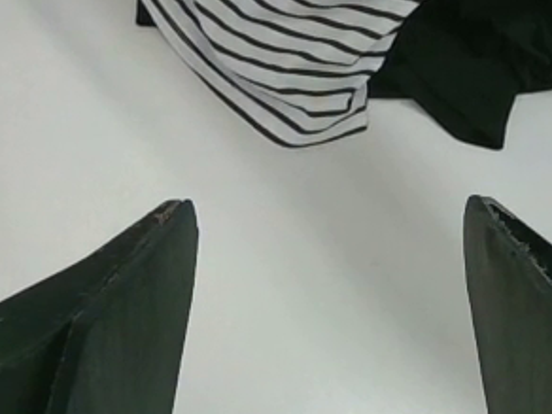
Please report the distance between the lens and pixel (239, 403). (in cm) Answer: 49.6 centimeters
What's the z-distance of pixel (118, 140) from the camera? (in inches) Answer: 23.2 inches
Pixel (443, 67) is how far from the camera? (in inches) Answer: 24.6 inches
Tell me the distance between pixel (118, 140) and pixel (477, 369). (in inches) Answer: 12.6 inches
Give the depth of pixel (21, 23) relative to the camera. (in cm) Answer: 64.2 centimeters
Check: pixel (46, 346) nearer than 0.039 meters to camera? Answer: no
